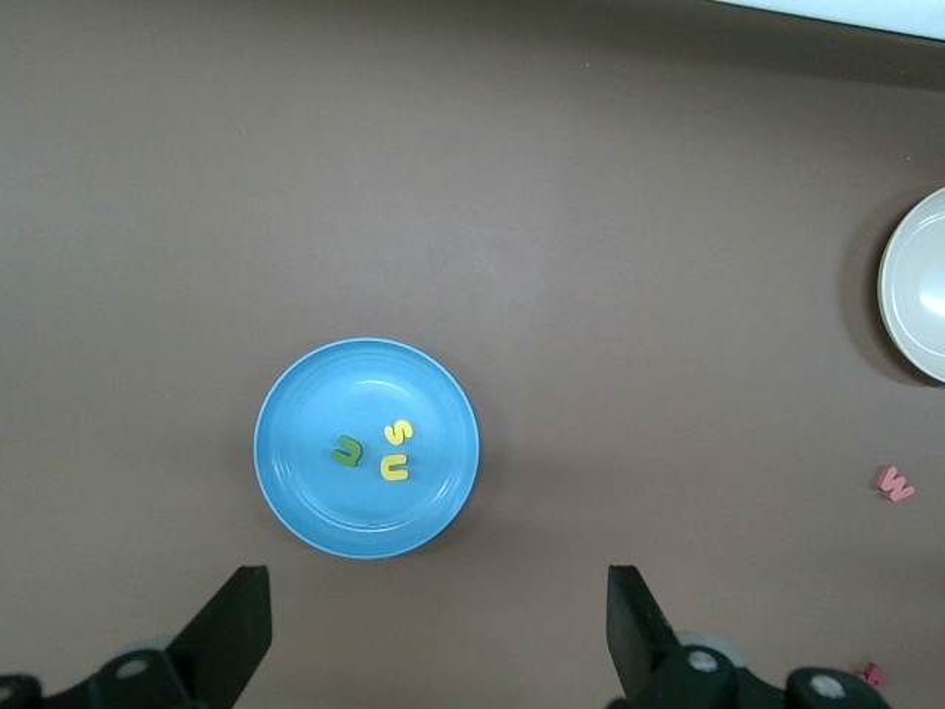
Can you estimate how wide the blue plate actually is? No need to be exact. Don't use digits.
Eight inches.
From the camera, how far is the blue plate? No need to be exact. Don't use digits.
Twenty-one inches.
